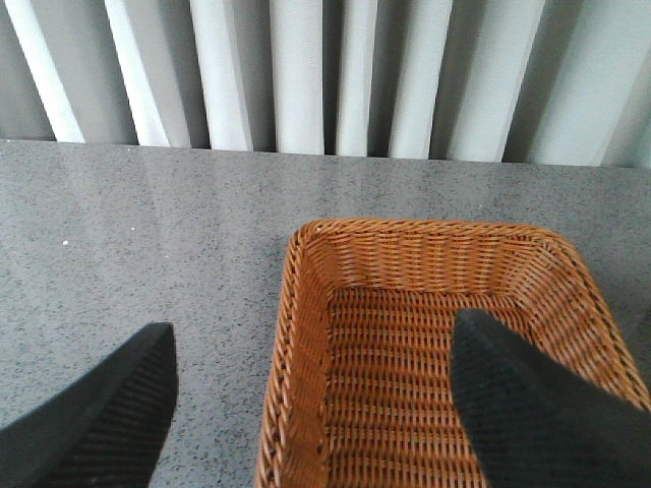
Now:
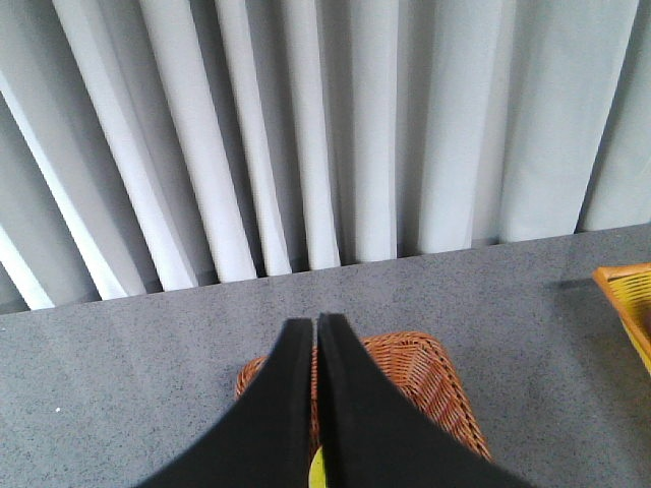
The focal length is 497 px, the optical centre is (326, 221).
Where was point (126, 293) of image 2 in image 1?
[169, 143]
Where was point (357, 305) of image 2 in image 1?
[447, 202]
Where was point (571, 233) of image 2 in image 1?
out of view
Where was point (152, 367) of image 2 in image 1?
[185, 220]
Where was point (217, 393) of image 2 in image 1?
[259, 262]
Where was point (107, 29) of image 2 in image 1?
out of view
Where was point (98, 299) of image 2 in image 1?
[135, 143]
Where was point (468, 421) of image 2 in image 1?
[613, 342]
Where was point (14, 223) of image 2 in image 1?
[52, 15]
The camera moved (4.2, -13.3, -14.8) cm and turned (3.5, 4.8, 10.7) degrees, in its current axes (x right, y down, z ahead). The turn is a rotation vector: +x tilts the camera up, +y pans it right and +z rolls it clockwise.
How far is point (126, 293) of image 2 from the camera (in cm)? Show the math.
Match in image 1: (169, 143)
Lens distortion: small
Corrected for the turn = (169, 143) rotated by (-3.5, -4.8, -10.7) degrees = (114, 207)
Shift in y = 207 − 293 = -86 px
Pixels from centre = 207 − 221 = -14 px
Depth = (focal length × move down − pixels from centre × move ahead) ÷ shift = (497 × (-13.3) − (-14) × (-14.8)) ÷ (-86) = (-6610.1 − 207.2) ÷ (-86) = -6817.3 ÷ (-86) = 79.3 cm
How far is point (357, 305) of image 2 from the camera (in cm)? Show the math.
Match in image 1: (447, 202)
Lens distortion: small
Corrected for the turn = (447, 202) rotated by (-3.5, -4.8, -10.7) degrees = (401, 214)
Shift in y = 214 − 305 = -91 px
Pixels from centre = 214 − 221 = -7 px
Depth = (focal length × move down − pixels from centre × move ahead) ÷ shift = (497 × (-13.3) − (-7) × (-14.8)) ÷ (-91) = (-6610.1 − 103.6) ÷ (-91) = -6713.7 ÷ (-91) = 73.8 cm
